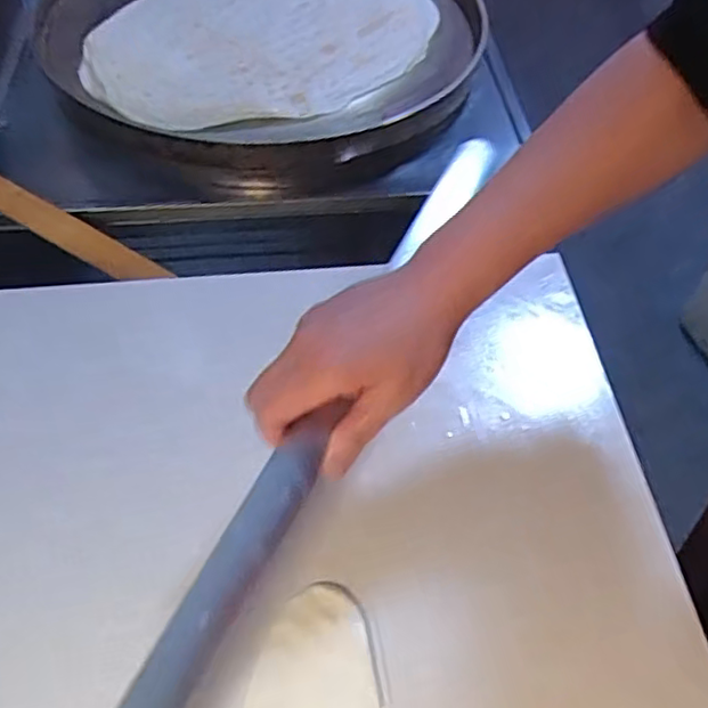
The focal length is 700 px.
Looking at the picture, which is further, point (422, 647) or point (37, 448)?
point (37, 448)

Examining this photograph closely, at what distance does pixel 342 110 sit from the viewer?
0.883 m

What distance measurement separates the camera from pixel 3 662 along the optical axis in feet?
1.388

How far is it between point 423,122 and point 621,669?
0.658m

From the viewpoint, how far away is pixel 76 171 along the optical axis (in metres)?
0.833

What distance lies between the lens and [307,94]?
2.898 ft

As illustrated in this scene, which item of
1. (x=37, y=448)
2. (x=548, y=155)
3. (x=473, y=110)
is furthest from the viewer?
(x=473, y=110)

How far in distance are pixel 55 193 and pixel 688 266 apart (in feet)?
5.319

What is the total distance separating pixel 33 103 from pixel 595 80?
647mm

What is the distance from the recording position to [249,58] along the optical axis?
925 millimetres

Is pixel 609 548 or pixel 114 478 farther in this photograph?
pixel 114 478

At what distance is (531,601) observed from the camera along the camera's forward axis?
44.0 cm

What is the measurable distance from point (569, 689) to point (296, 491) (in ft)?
0.678

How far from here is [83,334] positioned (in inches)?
22.80

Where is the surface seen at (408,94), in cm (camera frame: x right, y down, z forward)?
(7.2, -33.2, 90.4)

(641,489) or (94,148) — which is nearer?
(641,489)

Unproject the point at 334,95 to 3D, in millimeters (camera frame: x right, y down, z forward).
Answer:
(-22, -323, 890)

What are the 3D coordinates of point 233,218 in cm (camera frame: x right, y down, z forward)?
(-13.9, -15.8, 83.5)

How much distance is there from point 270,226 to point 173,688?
23.71 inches

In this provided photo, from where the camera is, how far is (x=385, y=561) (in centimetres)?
45.8

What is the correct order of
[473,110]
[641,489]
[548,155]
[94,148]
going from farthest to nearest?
[473,110] > [94,148] > [641,489] > [548,155]

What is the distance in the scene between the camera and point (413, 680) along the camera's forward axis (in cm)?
41.6

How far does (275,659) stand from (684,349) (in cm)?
148.3
